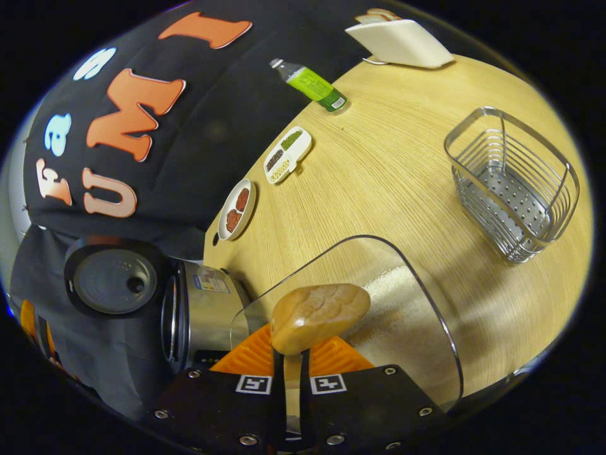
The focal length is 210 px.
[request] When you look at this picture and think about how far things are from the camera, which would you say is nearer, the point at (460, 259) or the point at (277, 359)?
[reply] point at (277, 359)
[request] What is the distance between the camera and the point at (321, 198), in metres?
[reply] 0.340
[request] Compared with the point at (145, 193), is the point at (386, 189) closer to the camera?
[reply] yes
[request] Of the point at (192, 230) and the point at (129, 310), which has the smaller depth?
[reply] point at (129, 310)
